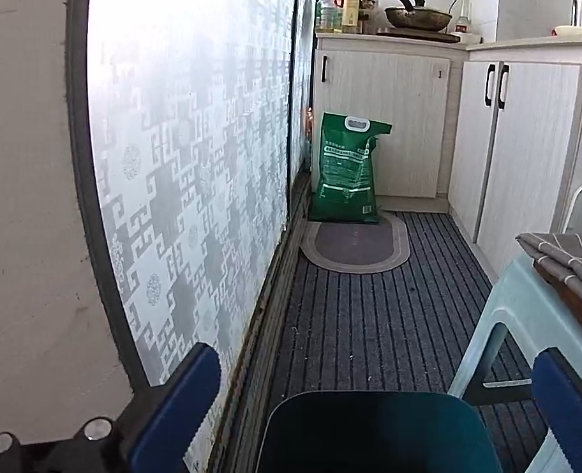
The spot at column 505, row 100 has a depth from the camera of 938 mm.
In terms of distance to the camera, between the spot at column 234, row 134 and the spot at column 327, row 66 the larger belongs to the spot at column 327, row 66.
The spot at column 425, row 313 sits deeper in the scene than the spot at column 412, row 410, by 584 mm.
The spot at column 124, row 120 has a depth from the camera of 275 mm.
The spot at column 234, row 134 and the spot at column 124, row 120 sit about 315 mm from each other.
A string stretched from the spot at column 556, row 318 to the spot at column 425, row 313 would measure 730 mm.
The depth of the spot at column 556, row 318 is 271 mm.
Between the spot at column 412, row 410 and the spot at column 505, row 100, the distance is 925 mm.
